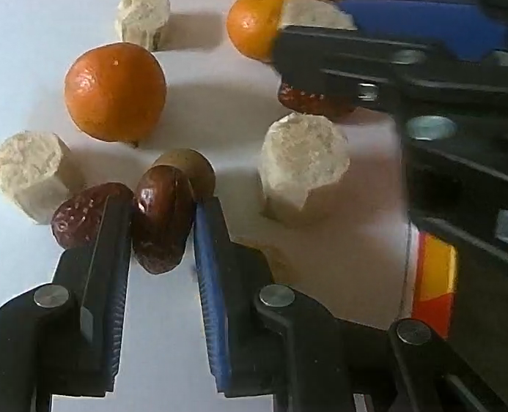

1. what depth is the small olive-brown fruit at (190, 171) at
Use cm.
approximately 13.2cm
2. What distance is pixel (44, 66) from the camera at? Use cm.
approximately 17.0cm
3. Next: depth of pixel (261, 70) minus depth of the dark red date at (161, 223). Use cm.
approximately 6.2cm
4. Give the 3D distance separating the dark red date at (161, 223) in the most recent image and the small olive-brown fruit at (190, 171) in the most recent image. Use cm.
approximately 2.2cm
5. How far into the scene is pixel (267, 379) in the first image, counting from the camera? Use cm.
approximately 7.7cm
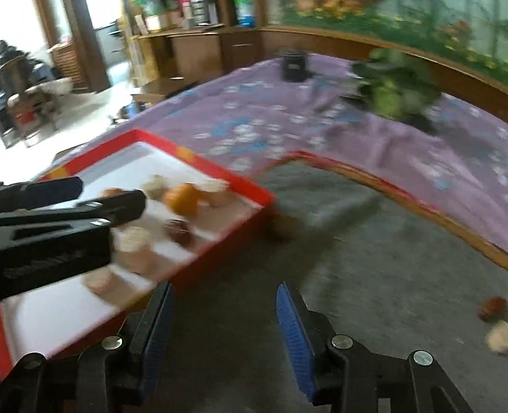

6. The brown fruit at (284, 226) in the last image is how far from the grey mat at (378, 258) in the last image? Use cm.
approximately 8.6cm
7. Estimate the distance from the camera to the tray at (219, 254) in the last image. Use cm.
approximately 20.8cm
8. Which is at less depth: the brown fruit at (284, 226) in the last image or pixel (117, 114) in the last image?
the brown fruit at (284, 226) in the last image
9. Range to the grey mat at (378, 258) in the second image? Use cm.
approximately 22.0cm
